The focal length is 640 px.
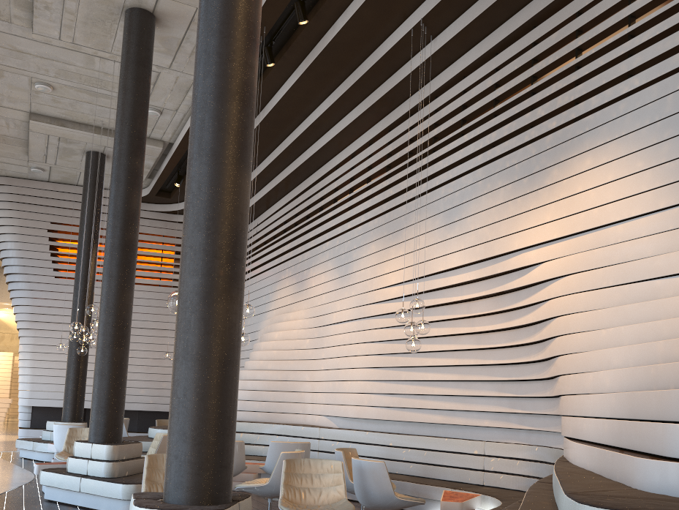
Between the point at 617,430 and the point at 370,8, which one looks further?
the point at 370,8

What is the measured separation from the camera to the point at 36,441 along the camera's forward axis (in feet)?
37.5

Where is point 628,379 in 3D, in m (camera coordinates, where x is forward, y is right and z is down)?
(4.38, 2.00, 0.86)

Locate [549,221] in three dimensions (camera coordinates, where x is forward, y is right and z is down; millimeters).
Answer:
(6130, 1979, -310)

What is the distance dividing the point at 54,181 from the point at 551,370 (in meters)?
13.0

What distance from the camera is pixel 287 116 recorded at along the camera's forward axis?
34.7ft

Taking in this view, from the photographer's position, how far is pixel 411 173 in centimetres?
869

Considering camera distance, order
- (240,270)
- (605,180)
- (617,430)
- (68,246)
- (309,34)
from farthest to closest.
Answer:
(68,246), (309,34), (605,180), (617,430), (240,270)

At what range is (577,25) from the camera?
6341mm

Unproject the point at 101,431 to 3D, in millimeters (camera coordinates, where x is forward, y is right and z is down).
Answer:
(7185, -2714, 2004)

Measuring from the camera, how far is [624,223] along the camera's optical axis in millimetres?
5370

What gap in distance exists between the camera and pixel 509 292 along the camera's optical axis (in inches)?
269

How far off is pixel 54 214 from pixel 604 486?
585 inches

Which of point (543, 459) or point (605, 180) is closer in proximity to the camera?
point (605, 180)

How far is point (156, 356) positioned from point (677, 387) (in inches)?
530

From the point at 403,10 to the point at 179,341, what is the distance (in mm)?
5565

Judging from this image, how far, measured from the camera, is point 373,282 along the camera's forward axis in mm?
9096

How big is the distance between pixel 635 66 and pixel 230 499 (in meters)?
4.69

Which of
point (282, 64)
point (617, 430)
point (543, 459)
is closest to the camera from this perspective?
point (617, 430)

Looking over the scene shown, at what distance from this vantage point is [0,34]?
30.8 ft

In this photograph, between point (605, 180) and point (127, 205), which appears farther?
point (127, 205)

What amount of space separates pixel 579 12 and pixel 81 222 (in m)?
9.83

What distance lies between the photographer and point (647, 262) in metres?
5.04
